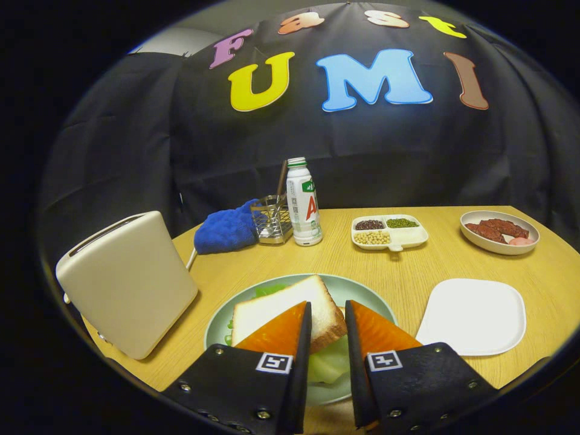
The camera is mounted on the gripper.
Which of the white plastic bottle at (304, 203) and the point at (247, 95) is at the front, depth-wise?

The white plastic bottle at (304, 203).

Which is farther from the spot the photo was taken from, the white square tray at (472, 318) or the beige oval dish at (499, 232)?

The beige oval dish.

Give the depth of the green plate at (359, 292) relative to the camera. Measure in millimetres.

Roughly 207 mm.

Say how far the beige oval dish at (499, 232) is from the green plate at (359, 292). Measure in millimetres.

Roughly 348 mm.

